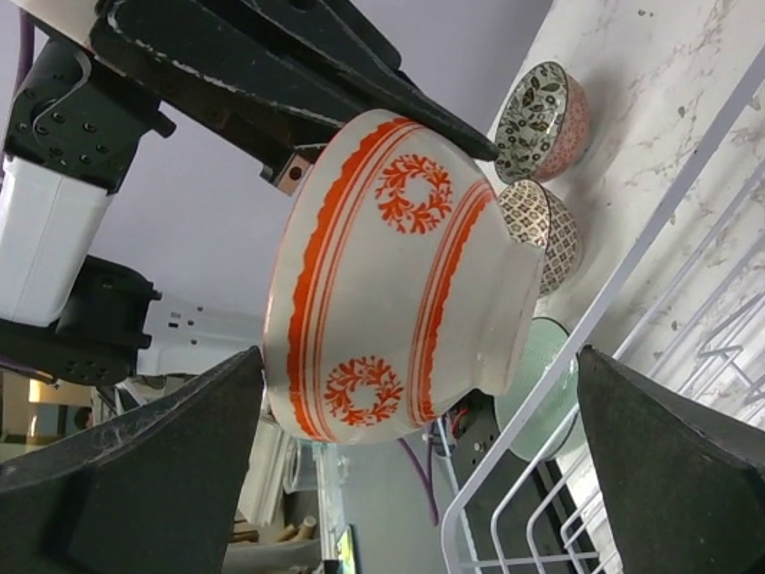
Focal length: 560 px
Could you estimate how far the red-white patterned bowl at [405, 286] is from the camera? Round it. Its depth is about 0.14 m.
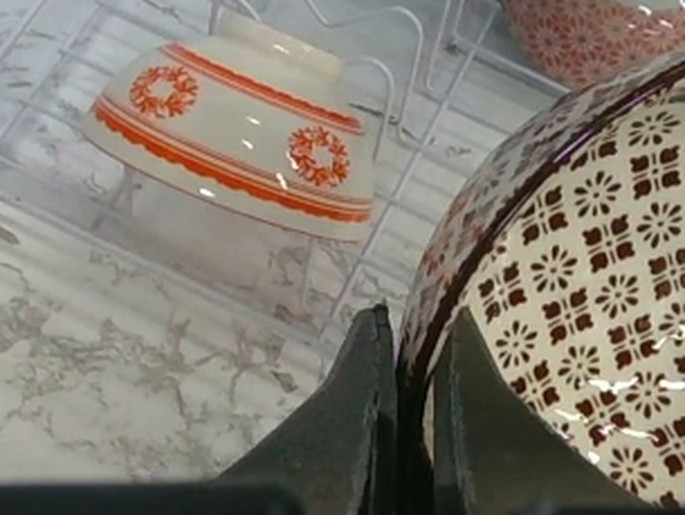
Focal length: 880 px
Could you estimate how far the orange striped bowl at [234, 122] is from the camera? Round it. Its depth is about 0.29 m.
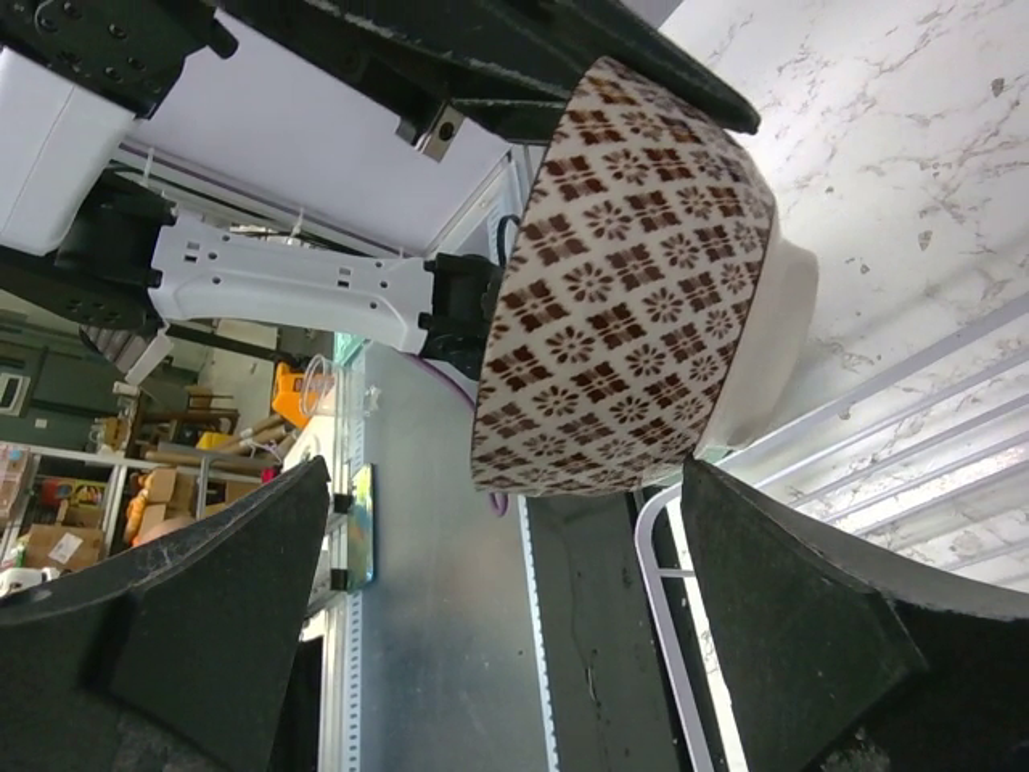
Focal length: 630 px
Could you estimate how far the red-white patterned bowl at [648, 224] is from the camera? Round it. Its depth is about 0.12 m.
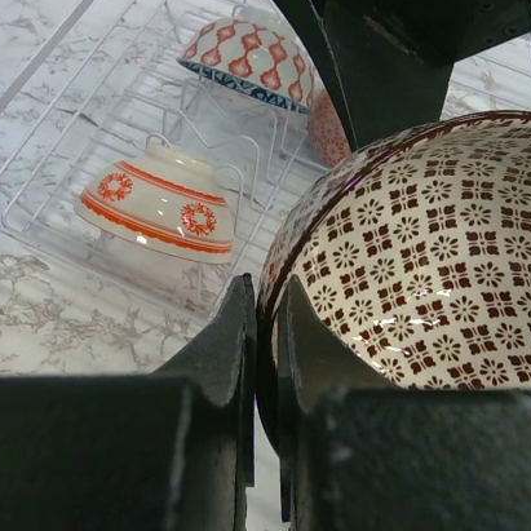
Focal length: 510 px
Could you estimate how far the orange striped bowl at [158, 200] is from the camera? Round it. Its depth is about 0.31 m.
